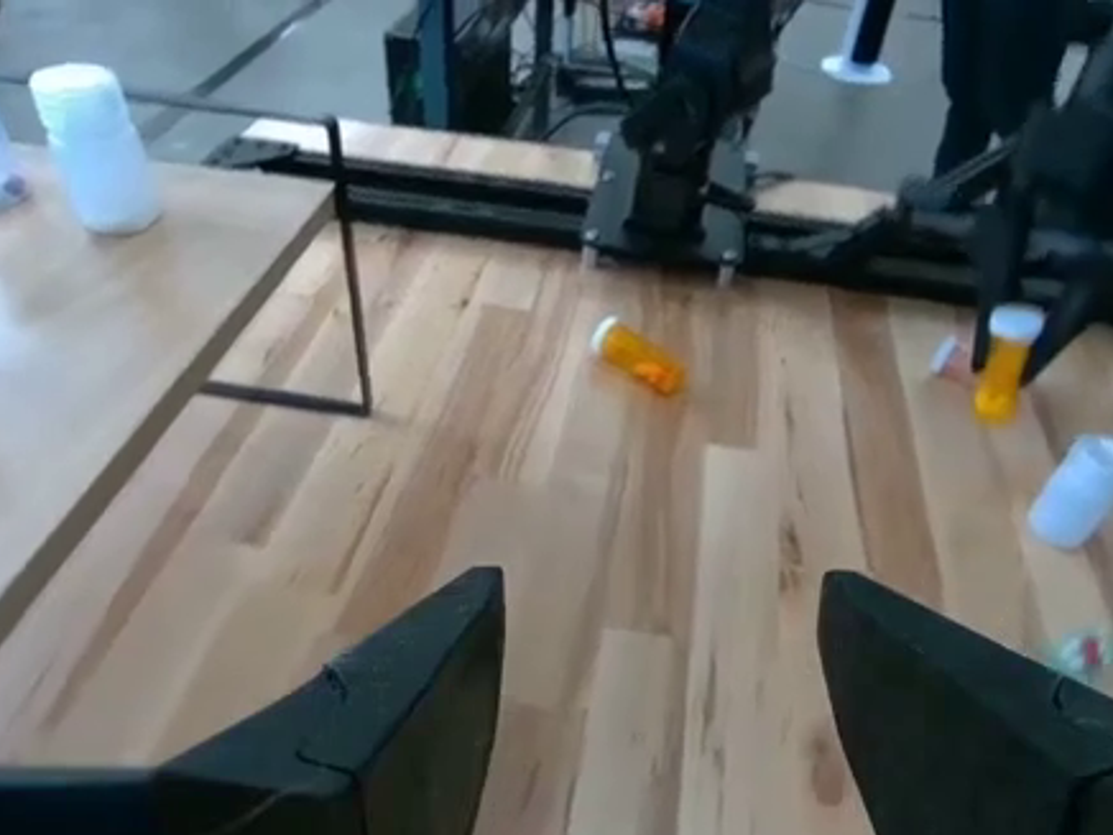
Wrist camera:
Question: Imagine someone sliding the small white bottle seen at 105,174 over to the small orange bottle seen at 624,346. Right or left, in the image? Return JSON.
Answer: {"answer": "right"}

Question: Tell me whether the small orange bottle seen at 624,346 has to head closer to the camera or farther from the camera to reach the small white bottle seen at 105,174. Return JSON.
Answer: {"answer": "closer"}

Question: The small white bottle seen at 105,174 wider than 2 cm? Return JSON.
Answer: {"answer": true}

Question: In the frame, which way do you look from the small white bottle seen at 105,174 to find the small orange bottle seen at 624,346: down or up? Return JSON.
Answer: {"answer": "down"}

